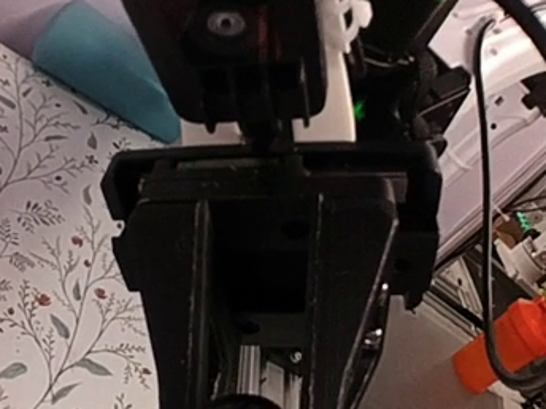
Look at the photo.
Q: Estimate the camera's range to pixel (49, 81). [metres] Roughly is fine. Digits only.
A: 0.61
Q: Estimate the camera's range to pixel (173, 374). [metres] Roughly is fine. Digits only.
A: 0.12
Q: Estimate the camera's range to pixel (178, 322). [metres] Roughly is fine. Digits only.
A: 0.12
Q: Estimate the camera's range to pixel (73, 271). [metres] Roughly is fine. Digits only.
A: 0.43
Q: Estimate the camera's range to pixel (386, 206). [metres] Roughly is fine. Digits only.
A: 0.14
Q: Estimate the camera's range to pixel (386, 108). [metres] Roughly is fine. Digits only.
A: 0.24
